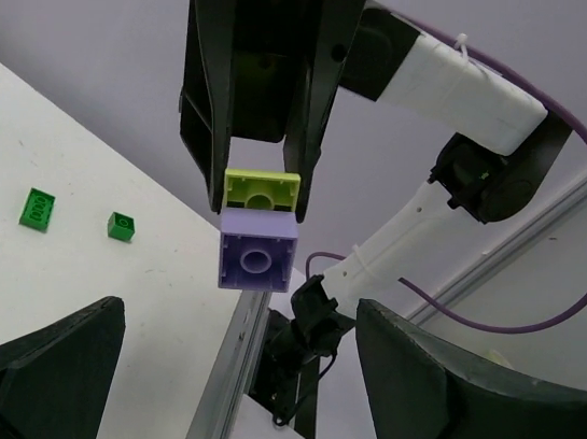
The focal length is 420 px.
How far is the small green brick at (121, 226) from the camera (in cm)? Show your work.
Actual span ≈ 3.9 cm
Edges: (107, 222), (134, 231)
Span in pixels = √((134 − 107)² + (231 − 222)²) = 28 px
Depth = focal length × actual span / span in pixels = 420 × 3.9 / 28 = 58.5 cm
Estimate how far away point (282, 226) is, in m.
0.177
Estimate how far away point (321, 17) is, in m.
0.191
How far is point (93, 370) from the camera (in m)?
0.122
